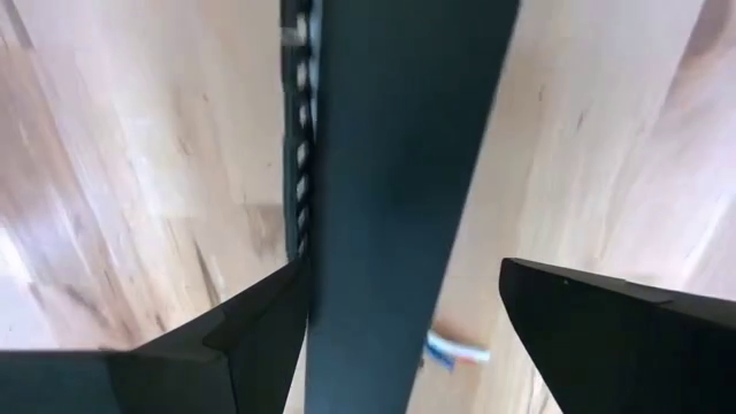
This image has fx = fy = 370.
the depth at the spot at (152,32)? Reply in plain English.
Along the camera's viewing axis, the spot at (152,32) is 14.4cm out.
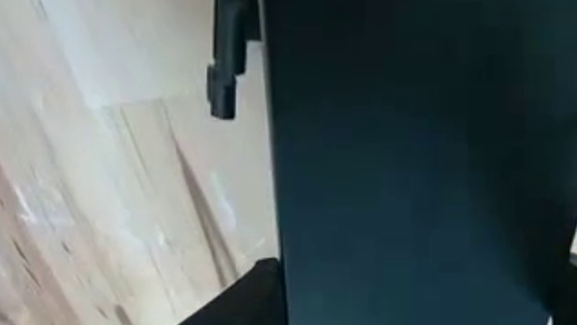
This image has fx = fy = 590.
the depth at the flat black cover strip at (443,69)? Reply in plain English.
Along the camera's viewing axis, the flat black cover strip at (443,69) is 7.4cm out.
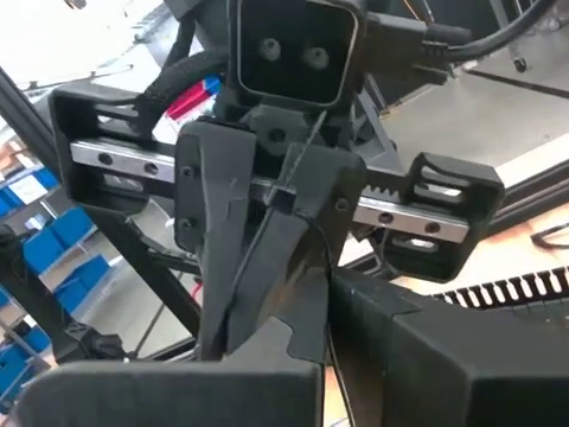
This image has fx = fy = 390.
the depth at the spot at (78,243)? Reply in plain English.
Along the camera's viewing axis, the spot at (78,243) is 405.3cm out.
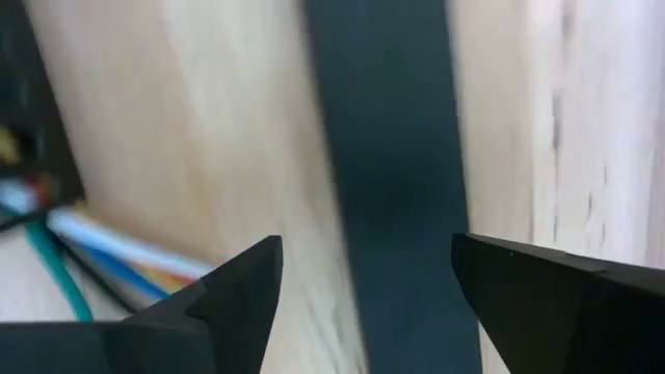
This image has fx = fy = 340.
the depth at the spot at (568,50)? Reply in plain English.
Along the camera's viewing axis, the spot at (568,50) is 13.2cm out.
